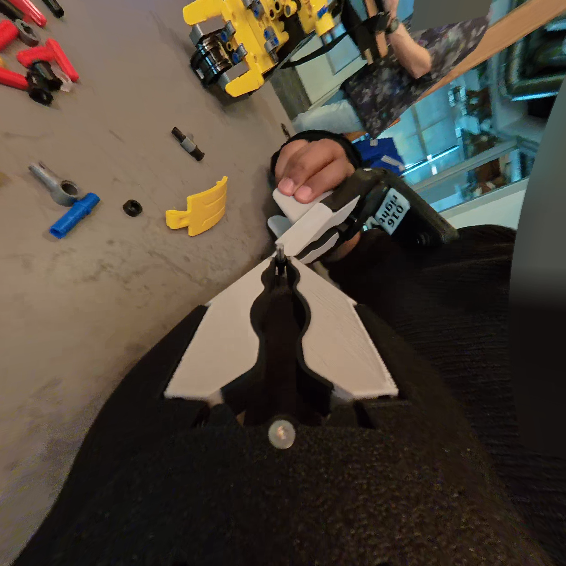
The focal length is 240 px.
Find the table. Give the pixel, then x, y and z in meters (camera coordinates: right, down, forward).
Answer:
(92, 275), at (-0.077, -0.003, 0.095)

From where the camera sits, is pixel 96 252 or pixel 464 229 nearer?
pixel 96 252

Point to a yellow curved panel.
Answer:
(199, 208)

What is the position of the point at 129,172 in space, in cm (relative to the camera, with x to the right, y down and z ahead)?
(-8.0, -5.8, 12.4)

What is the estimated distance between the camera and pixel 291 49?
23.7 cm

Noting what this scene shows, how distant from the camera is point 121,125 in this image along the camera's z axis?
0.427 ft

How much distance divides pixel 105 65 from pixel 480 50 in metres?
2.925

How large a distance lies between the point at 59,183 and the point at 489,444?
10.59 inches

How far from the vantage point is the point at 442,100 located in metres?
4.641

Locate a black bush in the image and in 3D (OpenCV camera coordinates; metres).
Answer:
(132, 207), at (-0.076, -0.038, 0.119)

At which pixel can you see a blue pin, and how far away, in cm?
(73,215), 9.2 cm

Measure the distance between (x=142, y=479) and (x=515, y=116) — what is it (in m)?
4.898

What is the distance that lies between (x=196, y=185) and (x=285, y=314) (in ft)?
0.445

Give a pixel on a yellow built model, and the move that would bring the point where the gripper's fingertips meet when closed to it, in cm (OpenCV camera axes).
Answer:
(245, 39), offset (-3.5, -20.9, 6.6)

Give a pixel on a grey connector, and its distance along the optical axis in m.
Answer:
(55, 183), 0.088 m

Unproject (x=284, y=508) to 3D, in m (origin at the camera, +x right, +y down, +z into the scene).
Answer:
(0.000, 0.040, 0.042)

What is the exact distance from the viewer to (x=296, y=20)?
219 millimetres

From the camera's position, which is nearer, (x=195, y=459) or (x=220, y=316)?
(x=195, y=459)

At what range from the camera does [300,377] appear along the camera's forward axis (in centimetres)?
7.4

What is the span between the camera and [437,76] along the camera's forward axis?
1.272 meters

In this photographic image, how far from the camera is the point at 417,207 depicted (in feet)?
0.736

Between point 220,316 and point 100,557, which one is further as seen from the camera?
point 220,316

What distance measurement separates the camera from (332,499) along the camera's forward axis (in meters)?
0.043
